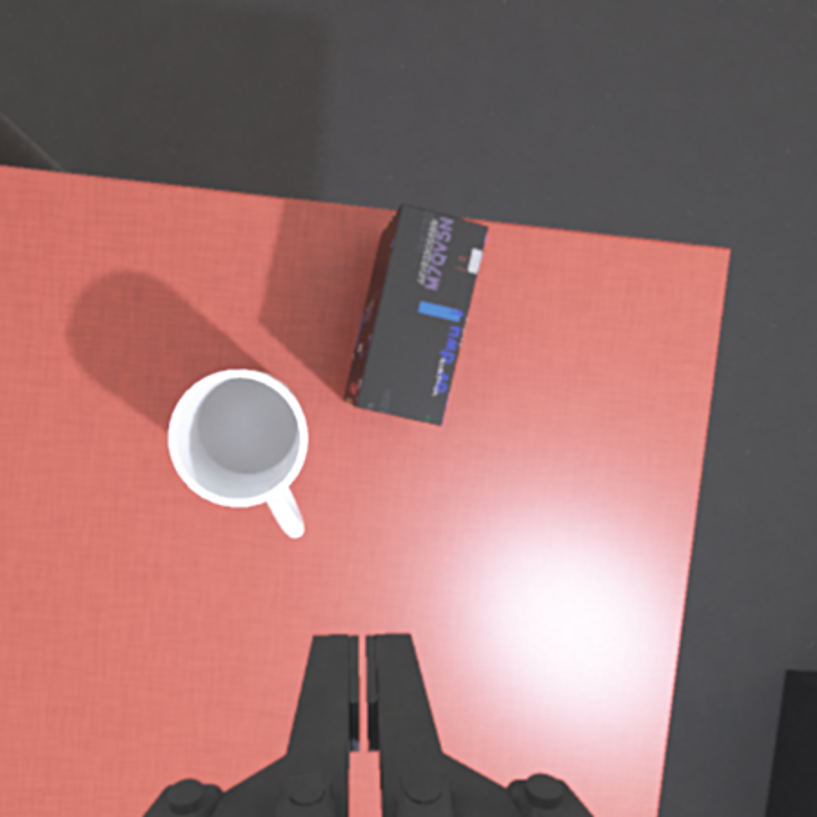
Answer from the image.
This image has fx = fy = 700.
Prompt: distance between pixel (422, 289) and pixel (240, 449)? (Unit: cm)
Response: 17.6

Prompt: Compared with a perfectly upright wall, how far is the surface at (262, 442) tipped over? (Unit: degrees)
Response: 90

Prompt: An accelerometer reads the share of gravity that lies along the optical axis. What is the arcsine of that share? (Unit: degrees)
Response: 79

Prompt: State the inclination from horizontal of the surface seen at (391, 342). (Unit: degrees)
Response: 0

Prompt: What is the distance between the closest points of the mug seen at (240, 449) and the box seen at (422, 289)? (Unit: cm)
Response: 3.2

